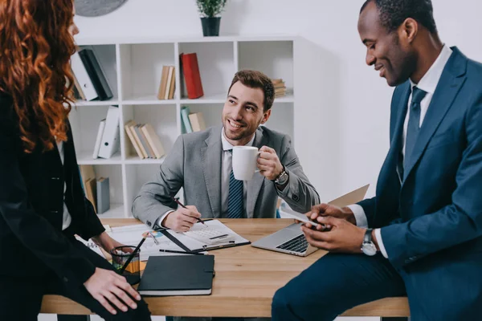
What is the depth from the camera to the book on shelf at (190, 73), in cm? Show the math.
Opposite edges: (187, 53), (195, 98)
Real size across the view ≈ 30.0 cm
Size in the image = √((195 - 187)² + (98 - 53)²) = 46 px
Focal length ≈ 560 px
Distance from the camera = focal length × real size / size in the image = 560 × 30.0 / 46 = 365.2 cm
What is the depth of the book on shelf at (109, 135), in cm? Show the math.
Opposite edges: (116, 106), (106, 158)
Real size across the view ≈ 35.7 cm
Size in the image = √((116 - 106)² + (158 - 106)²) = 53 px
Distance from the camera = focal length × real size / size in the image = 560 × 35.7 / 53 = 377.2 cm
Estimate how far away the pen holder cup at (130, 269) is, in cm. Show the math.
Opposite edges: (131, 246), (131, 285)
Real size across the view ≈ 10.8 cm
Size in the image = 285 - 246 = 39 px
Distance from the camera = focal length × real size / size in the image = 560 × 10.8 / 39 = 155.1 cm
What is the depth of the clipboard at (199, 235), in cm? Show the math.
Opposite edges: (159, 229), (250, 242)
Real size across the view ≈ 29.4 cm
Size in the image = √((250 - 159)² + (242 - 229)²) = 92 px
Distance from the camera = focal length × real size / size in the image = 560 × 29.4 / 92 = 179.0 cm
